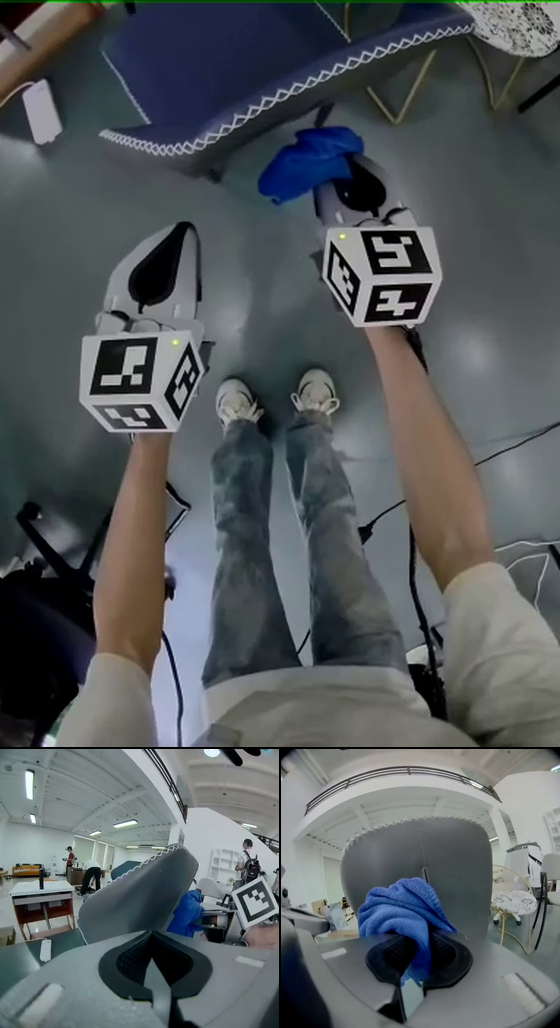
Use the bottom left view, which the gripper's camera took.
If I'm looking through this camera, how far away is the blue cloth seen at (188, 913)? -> ~0.17 m
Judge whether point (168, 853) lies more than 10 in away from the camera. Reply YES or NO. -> NO
